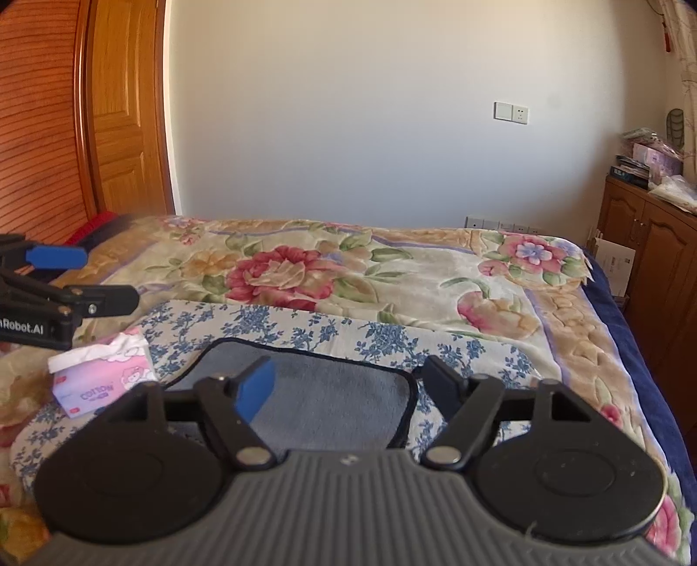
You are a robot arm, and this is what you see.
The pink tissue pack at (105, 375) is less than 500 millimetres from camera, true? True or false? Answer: true
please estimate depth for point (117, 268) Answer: Somewhere near 66.2 centimetres.
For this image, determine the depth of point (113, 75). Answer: Point (113, 75) sits about 104.8 centimetres away.
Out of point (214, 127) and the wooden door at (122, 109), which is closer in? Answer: Looks like the wooden door at (122, 109).
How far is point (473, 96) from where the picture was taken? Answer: Point (473, 96) sits about 122.2 centimetres away.
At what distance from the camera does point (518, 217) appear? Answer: Estimated at 143.9 centimetres.
